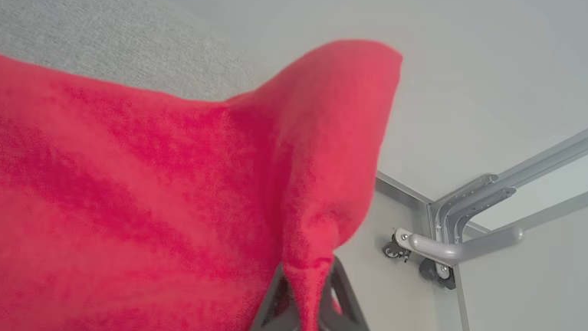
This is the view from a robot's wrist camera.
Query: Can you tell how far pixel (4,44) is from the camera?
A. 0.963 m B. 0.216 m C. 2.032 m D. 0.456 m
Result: B. 0.216 m
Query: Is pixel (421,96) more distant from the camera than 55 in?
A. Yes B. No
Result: B. No
